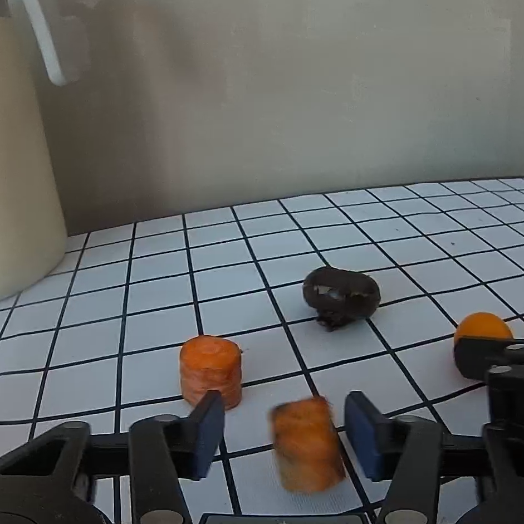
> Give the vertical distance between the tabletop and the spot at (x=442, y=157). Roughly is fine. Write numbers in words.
two centimetres
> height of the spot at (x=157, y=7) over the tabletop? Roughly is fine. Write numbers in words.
twenty-one centimetres
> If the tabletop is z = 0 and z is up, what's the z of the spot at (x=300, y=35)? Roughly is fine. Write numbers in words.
sixteen centimetres
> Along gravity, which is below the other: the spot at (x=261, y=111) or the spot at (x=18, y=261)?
the spot at (x=18, y=261)
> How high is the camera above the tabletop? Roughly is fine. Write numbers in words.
fifteen centimetres
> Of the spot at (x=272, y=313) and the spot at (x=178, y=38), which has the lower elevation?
the spot at (x=272, y=313)
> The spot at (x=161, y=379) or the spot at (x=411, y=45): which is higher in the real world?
the spot at (x=411, y=45)
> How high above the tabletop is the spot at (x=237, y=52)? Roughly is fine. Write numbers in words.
fifteen centimetres
